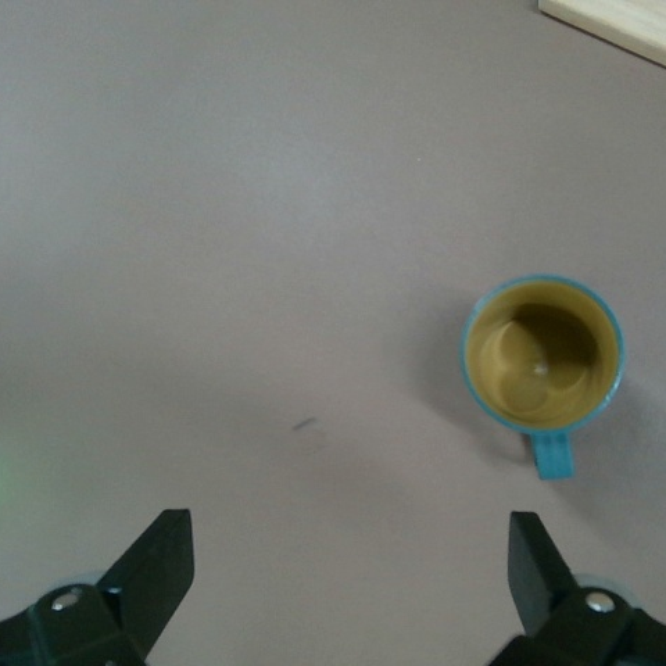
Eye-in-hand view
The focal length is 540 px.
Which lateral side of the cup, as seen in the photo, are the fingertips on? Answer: left
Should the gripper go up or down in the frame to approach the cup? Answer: up
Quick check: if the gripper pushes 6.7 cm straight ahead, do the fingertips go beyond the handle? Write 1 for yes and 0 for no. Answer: 0
